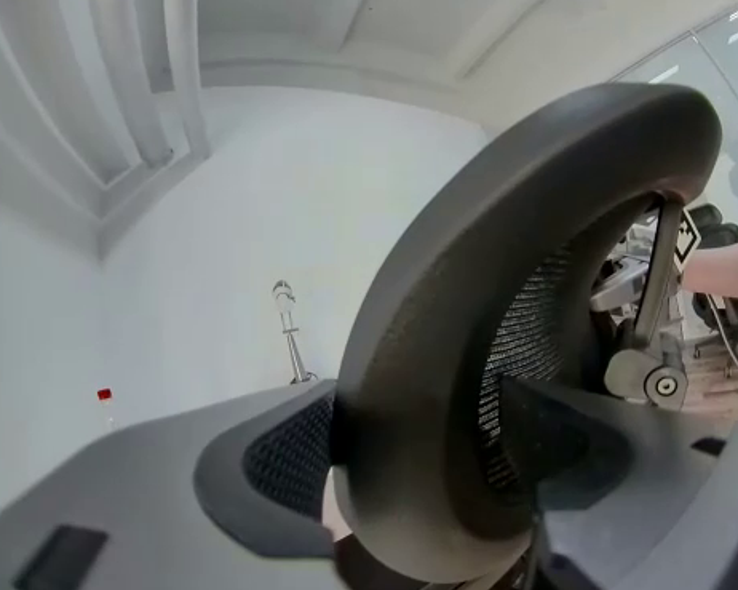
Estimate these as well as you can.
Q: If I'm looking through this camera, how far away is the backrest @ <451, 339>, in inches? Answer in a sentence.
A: The depth of the backrest @ <451, 339> is 3 in.
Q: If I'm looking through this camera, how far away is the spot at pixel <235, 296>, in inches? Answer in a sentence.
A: The depth of the spot at pixel <235, 296> is 37 in.
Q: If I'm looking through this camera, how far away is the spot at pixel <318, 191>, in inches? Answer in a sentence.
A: The depth of the spot at pixel <318, 191> is 44 in.
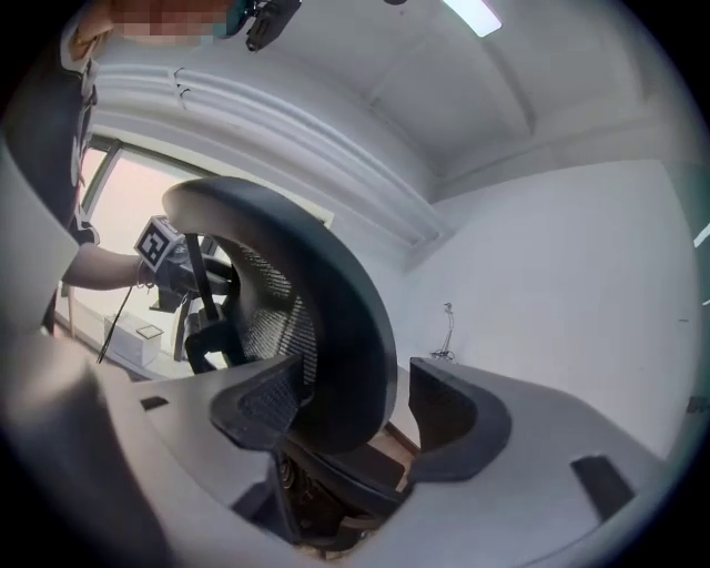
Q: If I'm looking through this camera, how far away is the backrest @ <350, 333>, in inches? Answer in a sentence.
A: The depth of the backrest @ <350, 333> is 3 in.
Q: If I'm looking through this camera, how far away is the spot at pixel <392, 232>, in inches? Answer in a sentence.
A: The depth of the spot at pixel <392, 232> is 69 in.
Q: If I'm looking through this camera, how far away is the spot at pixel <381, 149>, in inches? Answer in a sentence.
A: The depth of the spot at pixel <381, 149> is 60 in.
